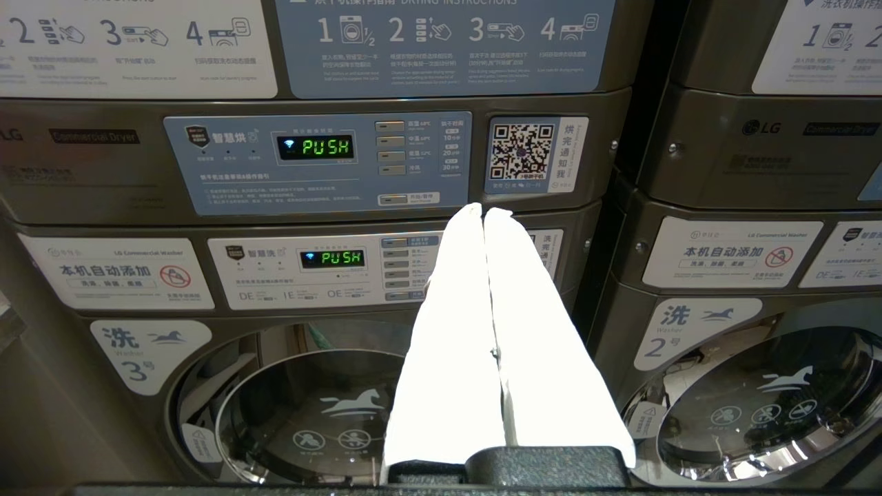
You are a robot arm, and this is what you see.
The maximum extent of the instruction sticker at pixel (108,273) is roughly 7.7 in.
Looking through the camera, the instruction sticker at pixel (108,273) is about 20.5 in away.
